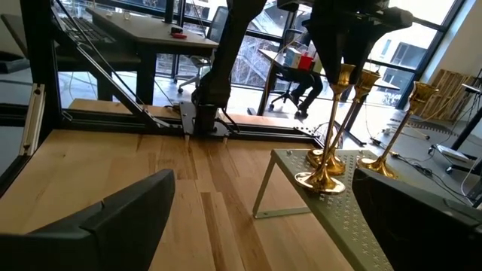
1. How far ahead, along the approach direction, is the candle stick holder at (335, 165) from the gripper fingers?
10.4 in
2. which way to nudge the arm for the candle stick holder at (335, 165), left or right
right
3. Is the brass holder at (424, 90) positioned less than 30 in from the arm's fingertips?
yes
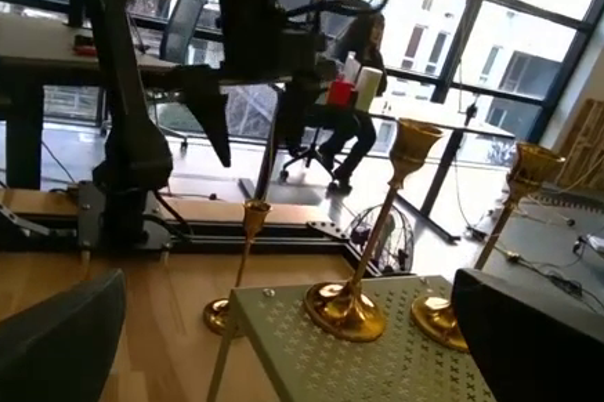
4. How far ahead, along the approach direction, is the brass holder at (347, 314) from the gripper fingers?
7.8 in
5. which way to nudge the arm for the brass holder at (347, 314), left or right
right
